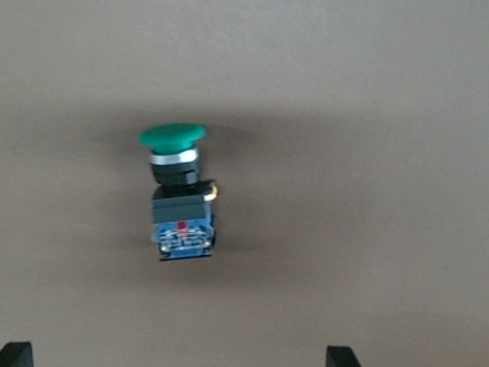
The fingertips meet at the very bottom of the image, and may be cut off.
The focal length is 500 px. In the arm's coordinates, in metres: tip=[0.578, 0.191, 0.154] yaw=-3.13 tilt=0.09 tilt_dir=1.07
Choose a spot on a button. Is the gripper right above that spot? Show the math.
Button: pixel (179, 195)
Where the gripper would land: (206, 234)
Error right in the image: about -0.016 m
Error up in the image: about 0.023 m
Image right, in the arm's axes = (cos(yaw), sin(yaw)) = (cos(-3.13), sin(-3.13)) = (-1.000, -0.012)
Image up, in the arm's axes = (-sin(yaw), cos(yaw)) = (0.012, -1.000)
Move = error right * image right + error up * image up = -0.016 * (-1.000, -0.012) + 0.023 * (0.012, -1.000) = (0.016, -0.023) m
New position = tip + move = (0.578, 0.191) + (0.016, -0.023) = (0.594, 0.168) m
Length of the move = sqrt(0.016^2 + (-0.023)^2) = 0.028 m
Lined up (within 0.02 m)? 0.028 >= 0.02, so no
